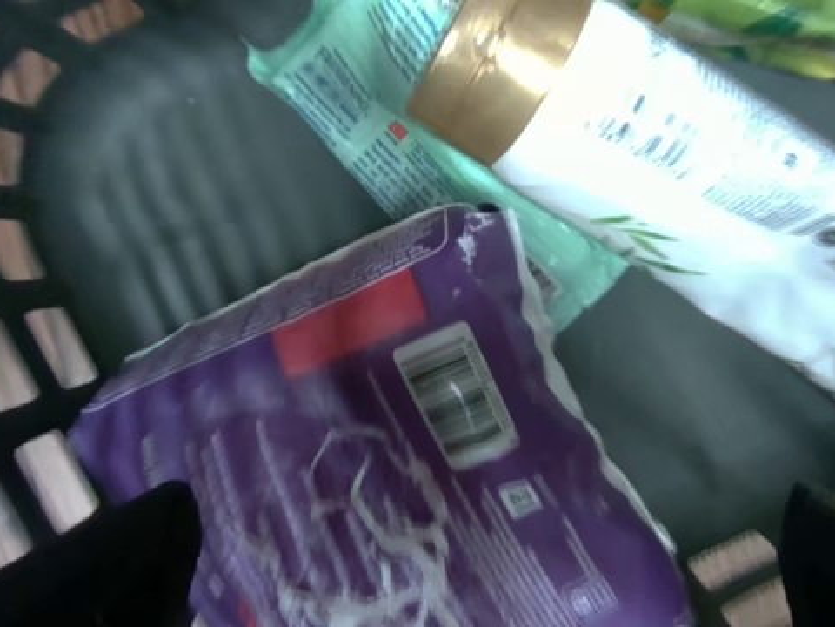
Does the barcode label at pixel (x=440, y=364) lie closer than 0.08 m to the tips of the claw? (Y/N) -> Y
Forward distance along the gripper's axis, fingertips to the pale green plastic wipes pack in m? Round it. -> 0.12 m
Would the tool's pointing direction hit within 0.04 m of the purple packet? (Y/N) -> Y
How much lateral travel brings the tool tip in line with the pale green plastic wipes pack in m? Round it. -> 0.04 m to the left
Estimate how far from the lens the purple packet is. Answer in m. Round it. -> 0.13 m
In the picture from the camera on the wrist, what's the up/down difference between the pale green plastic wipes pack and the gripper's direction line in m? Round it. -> 0.06 m up
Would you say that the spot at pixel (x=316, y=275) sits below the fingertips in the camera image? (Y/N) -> N
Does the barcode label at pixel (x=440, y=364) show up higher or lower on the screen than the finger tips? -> higher
